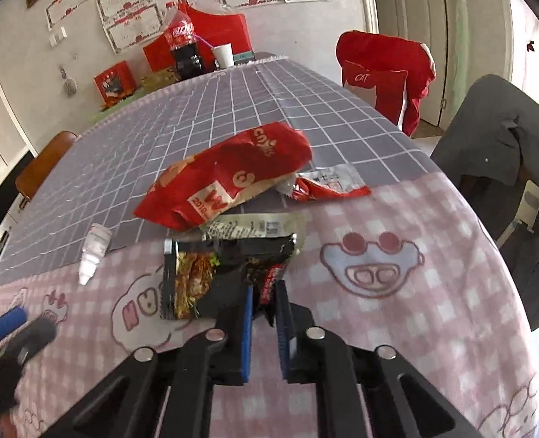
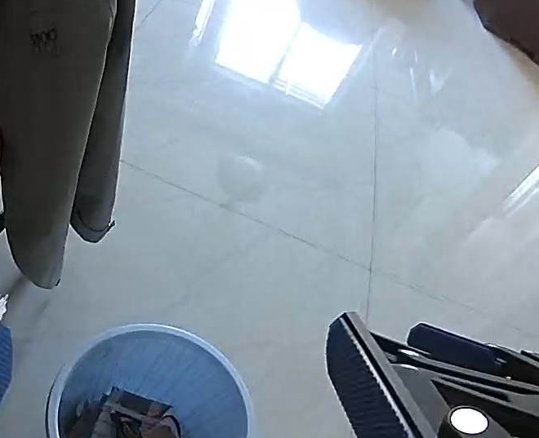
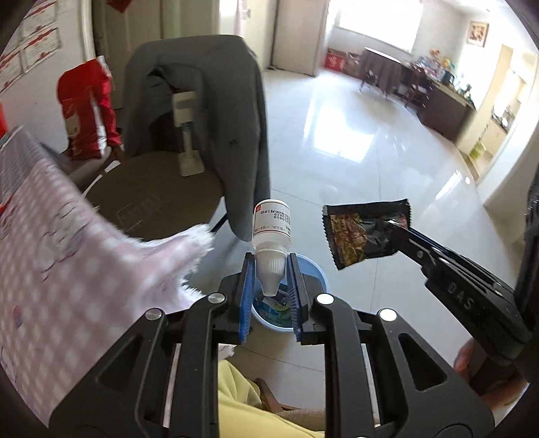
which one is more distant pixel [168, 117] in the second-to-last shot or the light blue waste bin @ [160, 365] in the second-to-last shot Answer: pixel [168, 117] in the second-to-last shot
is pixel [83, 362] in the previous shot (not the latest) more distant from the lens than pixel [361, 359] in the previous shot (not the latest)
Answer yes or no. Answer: yes
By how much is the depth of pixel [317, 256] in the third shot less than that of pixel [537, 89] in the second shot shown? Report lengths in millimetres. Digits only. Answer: 1671
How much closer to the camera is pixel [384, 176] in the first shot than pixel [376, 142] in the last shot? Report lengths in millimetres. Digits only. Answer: 1457
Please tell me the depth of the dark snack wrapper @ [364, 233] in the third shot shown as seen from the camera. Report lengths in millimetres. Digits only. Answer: 159
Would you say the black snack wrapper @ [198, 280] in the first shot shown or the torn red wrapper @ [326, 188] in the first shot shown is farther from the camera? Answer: torn red wrapper
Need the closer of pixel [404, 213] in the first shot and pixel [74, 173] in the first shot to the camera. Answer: pixel [404, 213] in the first shot
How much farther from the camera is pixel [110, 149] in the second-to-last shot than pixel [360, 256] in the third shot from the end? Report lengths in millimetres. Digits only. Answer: 425
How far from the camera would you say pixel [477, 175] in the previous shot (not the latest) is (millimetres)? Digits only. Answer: 1675
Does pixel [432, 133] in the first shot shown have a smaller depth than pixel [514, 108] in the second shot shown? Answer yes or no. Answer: yes
